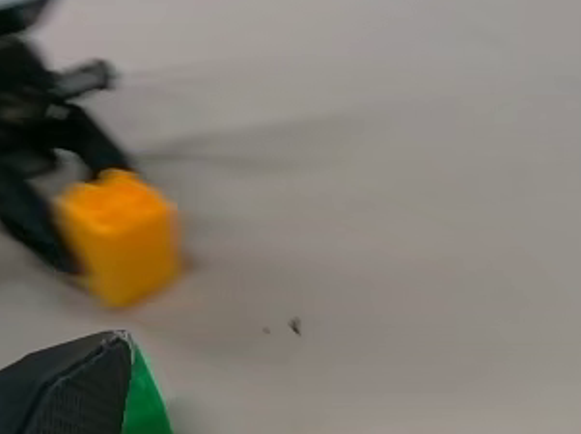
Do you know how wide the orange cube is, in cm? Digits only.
4.1
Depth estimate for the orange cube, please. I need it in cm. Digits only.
28.2
